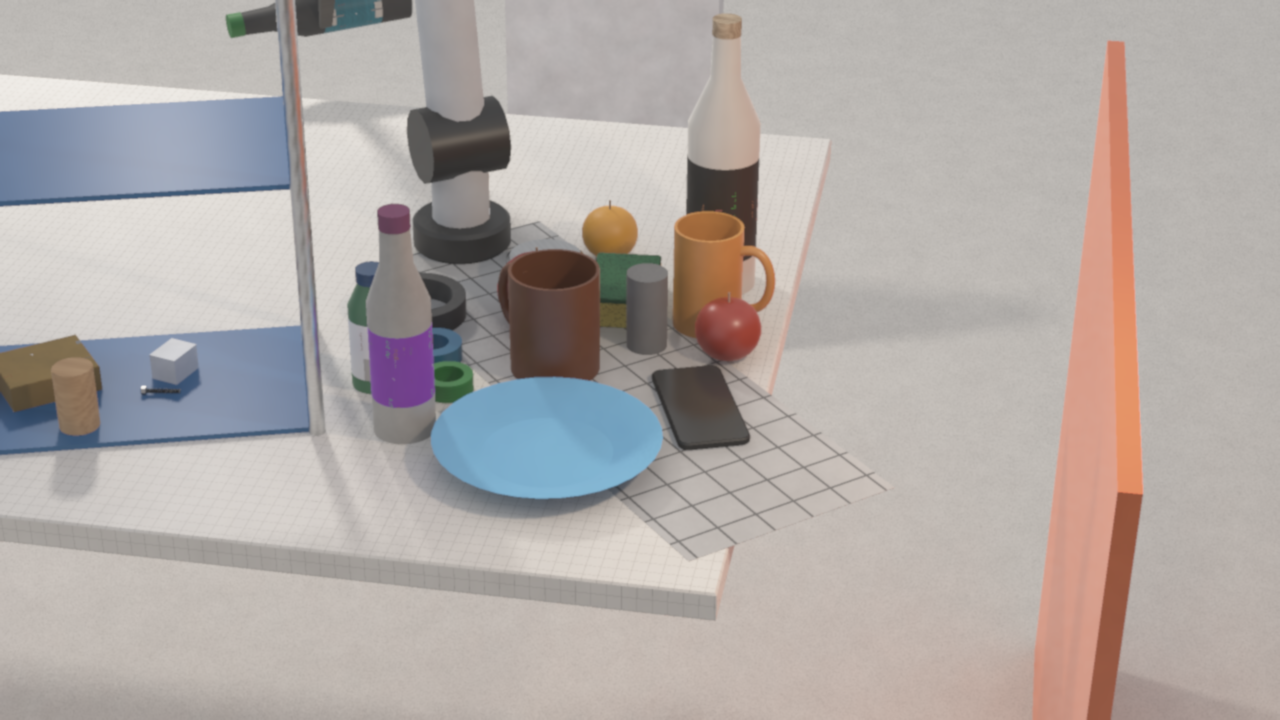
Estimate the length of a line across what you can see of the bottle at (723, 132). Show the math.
Physical size ≈ 20.8 cm
Edge pixels: (721, 212), (728, 13)
Apparent size = sqrt((728 - 721)^2 + (212 - 13)^2) = 199 px
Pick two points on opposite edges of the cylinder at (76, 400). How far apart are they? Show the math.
Physical size ≈ 7.2 cm
Edge pixels: (70, 358), (81, 434)
Apparent size = sqrt((81 - 70)^2 + (434 - 358)^2) = 77 px
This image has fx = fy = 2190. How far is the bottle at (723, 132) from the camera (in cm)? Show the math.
Distance = focal length * physical size / apparent size = 2190 * 20.8 / 199 = 228.9 cm
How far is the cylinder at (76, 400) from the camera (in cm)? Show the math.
Distance = focal length * physical size / apparent size = 2190 * 7.2 / 77 = 204.8 cm
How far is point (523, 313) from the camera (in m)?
2.137
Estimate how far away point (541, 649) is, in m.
3.031
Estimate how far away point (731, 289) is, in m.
2.240
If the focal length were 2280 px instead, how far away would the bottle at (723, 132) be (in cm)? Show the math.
Distance = focal length * physical size / apparent size = 2280 * 20.8 / 199 = 238.3 cm
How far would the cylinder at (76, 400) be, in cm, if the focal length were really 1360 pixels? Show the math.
Distance = focal length * physical size / apparent size = 1360 * 7.2 / 77 = 127.2 cm
